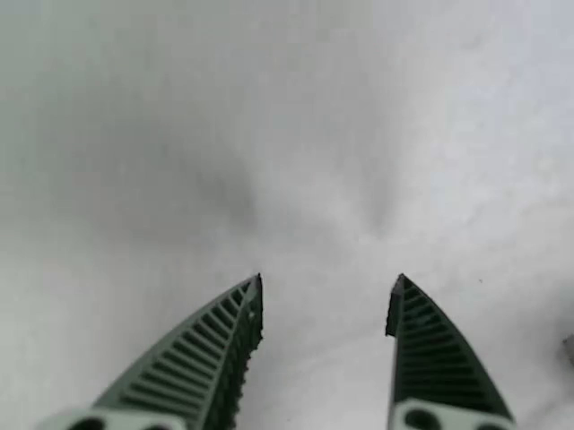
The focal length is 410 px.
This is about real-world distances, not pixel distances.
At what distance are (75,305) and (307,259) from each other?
86 millimetres

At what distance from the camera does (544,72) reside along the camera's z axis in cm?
11.9

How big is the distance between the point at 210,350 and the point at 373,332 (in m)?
0.08

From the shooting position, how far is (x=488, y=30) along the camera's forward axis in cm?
11.5

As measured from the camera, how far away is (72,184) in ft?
0.43

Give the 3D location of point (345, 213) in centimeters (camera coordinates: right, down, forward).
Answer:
(2.2, 0.1, 13.3)

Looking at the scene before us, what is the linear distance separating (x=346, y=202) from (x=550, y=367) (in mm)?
110

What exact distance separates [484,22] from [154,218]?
11.5 cm

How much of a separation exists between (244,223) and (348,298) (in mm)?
47

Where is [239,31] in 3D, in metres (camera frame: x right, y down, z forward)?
(-0.010, -0.049, 0.112)

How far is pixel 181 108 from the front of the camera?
120 mm

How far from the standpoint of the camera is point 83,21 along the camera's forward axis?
111mm

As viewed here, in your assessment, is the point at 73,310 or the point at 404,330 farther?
the point at 73,310

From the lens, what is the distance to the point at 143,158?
12.7 centimetres

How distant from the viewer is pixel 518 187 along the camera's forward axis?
5.19 inches

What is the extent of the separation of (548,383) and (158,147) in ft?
0.57

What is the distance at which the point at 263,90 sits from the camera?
11.8 cm

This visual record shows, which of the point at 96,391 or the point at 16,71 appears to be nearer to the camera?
the point at 16,71

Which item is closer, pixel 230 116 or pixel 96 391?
pixel 230 116

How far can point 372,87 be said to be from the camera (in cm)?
11.9

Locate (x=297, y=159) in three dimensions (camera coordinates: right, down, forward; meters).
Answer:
(0.006, -0.016, 0.126)
